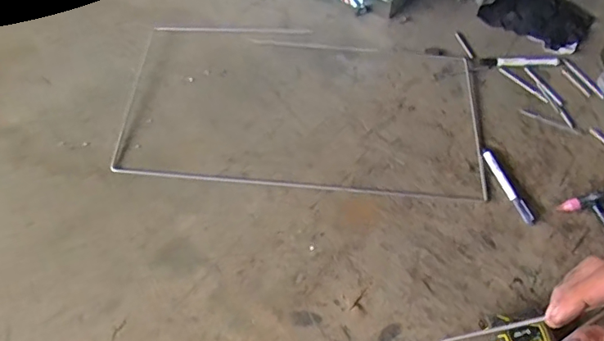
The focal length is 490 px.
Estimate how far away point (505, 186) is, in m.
0.722
